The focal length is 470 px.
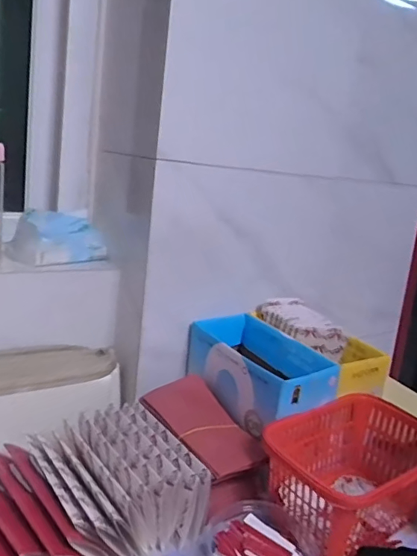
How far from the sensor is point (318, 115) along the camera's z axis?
37.05 inches

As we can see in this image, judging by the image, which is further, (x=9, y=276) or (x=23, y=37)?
(x=23, y=37)

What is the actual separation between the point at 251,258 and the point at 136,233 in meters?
0.235

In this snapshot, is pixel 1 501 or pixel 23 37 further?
pixel 23 37

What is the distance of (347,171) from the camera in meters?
1.038

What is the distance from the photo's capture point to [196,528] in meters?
0.550

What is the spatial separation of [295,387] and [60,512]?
0.297m

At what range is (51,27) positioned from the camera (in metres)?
0.804

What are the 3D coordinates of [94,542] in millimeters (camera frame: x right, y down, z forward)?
(-108, 251, 480)

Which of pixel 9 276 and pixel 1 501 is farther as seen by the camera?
pixel 9 276

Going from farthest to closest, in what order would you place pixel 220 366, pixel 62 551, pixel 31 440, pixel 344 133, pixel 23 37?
pixel 344 133
pixel 23 37
pixel 220 366
pixel 31 440
pixel 62 551

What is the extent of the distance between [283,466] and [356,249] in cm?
74.8

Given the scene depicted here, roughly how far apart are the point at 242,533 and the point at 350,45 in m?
0.783

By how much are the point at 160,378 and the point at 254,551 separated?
30.4cm

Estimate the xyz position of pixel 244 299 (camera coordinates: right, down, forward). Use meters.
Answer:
(0.062, 0.036, 0.811)

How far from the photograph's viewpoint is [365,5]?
77.5cm

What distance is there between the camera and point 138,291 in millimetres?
735

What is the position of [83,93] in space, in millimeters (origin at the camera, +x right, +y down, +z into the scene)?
(-217, -322, 812)

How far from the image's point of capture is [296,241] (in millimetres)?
1128

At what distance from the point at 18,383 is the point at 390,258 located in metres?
0.928

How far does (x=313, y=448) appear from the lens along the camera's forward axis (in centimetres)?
65.5

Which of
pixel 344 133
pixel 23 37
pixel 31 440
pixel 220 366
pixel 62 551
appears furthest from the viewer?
pixel 344 133

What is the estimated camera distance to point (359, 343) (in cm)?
76.7
